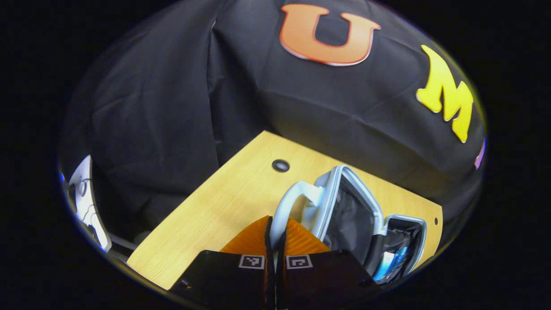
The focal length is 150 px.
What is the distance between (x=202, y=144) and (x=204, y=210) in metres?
0.39

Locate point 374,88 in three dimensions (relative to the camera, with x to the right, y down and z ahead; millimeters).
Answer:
(268, -209, 277)

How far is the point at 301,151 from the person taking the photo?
472 millimetres

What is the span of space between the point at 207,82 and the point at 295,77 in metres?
0.33

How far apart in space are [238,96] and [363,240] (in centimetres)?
61.7

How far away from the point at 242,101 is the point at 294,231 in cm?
50.1

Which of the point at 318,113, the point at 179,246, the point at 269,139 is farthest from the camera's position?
the point at 269,139

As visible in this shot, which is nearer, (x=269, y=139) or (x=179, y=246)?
(x=179, y=246)

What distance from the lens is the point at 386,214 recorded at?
311 mm

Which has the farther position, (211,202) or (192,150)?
(192,150)

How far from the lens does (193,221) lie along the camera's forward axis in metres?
0.24

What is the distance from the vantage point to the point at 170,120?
1.382 feet

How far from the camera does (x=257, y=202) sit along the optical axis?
1.016 feet

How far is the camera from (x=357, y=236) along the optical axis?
220 millimetres

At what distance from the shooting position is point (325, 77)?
0.32 meters

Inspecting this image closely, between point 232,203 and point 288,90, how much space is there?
386 millimetres

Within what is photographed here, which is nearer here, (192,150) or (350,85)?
(350,85)

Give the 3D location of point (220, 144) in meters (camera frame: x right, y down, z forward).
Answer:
(-0.251, -0.055, 0.619)

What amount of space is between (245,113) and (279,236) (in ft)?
1.64

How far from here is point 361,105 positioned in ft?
1.06

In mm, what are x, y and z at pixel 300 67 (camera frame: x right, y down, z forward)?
(69, -286, 335)

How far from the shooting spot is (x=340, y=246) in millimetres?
207

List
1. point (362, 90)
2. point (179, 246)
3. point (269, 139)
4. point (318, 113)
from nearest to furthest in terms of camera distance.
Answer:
point (179, 246) < point (362, 90) < point (318, 113) < point (269, 139)
